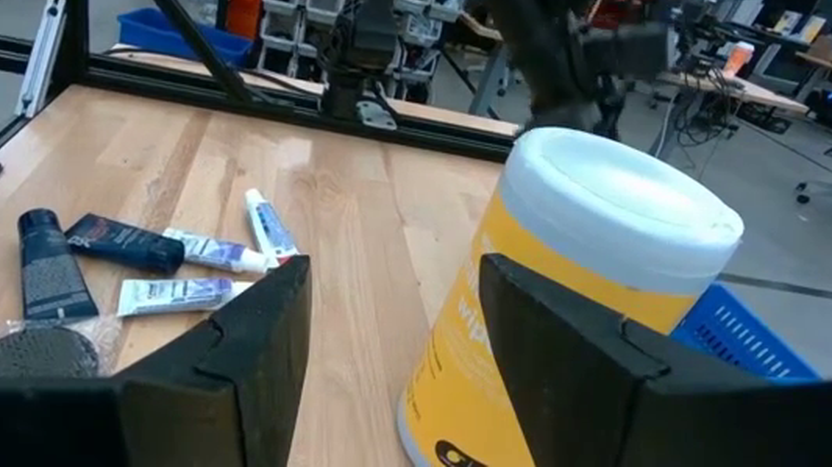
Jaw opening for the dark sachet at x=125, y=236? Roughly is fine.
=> Approx. 0.03 m.
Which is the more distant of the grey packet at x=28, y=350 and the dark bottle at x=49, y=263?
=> The dark bottle.
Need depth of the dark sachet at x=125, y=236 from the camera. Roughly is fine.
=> Approx. 0.41 m.
